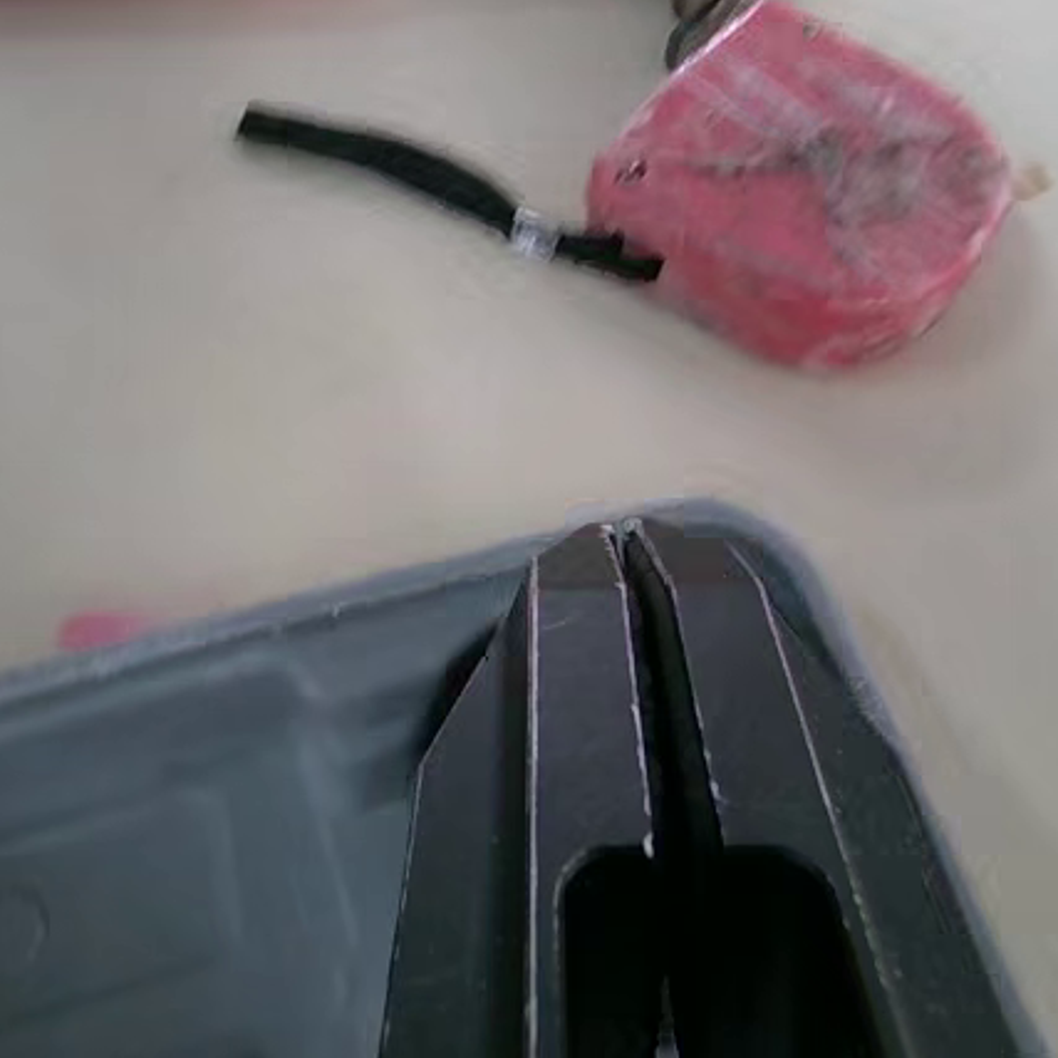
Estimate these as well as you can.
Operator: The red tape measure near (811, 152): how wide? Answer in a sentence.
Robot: The estimated width of the red tape measure near (811, 152) is 0.055m.
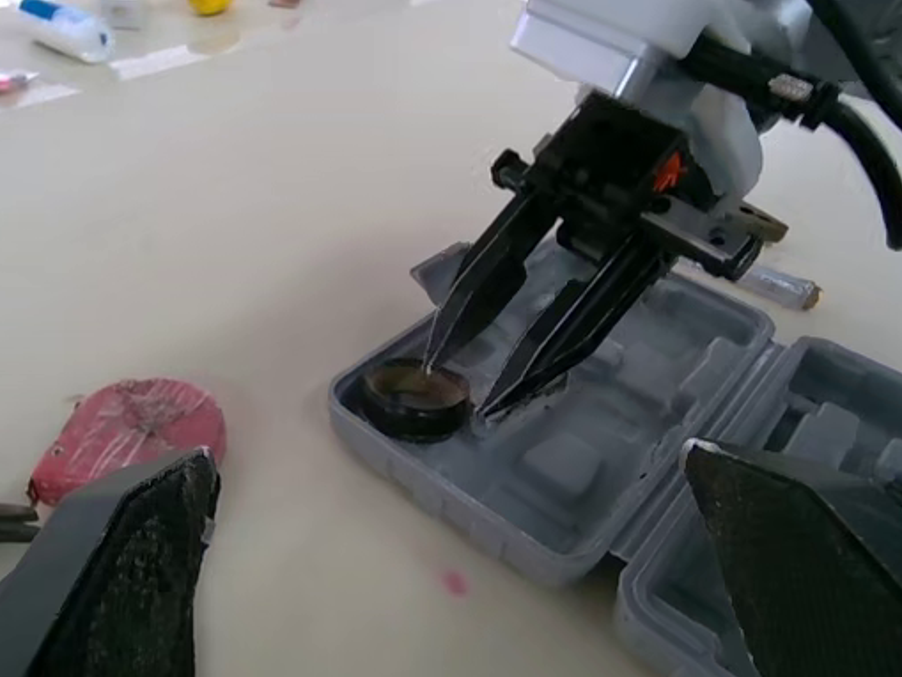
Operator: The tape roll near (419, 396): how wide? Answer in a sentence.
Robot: The estimated width of the tape roll near (419, 396) is 0.043m.
